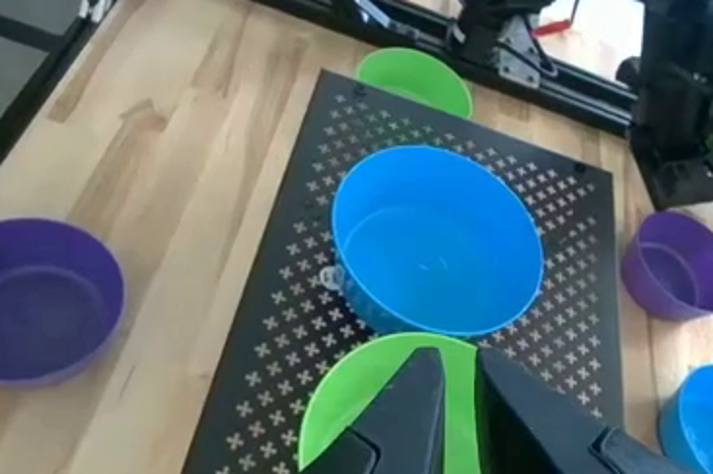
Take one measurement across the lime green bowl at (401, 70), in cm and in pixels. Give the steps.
Physical span: about 11.3 cm
Edges: (365, 57), (471, 95)
Apparent span = sqrt((471 - 365)^2 + (95 - 57)^2) = 113 px
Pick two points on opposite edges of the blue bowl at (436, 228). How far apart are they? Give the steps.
Physical span: about 11.2 cm
Edges: (335, 241), (539, 241)
Apparent span = 539 - 335 = 204 px
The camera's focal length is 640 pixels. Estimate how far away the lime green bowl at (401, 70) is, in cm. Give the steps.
Depth = focal length * physical span / apparent span = 640 * 11.3 / 113 = 64.0 cm
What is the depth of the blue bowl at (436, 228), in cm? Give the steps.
Depth = focal length * physical span / apparent span = 640 * 11.2 / 204 = 35.1 cm
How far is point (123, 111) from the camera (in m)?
0.55
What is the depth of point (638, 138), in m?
0.57
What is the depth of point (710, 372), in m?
0.56
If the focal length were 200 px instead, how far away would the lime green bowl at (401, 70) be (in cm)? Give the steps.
Depth = focal length * physical span / apparent span = 200 * 11.3 / 113 = 20.0 cm
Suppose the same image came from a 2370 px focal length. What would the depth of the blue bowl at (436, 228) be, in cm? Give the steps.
Depth = focal length * physical span / apparent span = 2370 * 11.2 / 204 = 130.1 cm
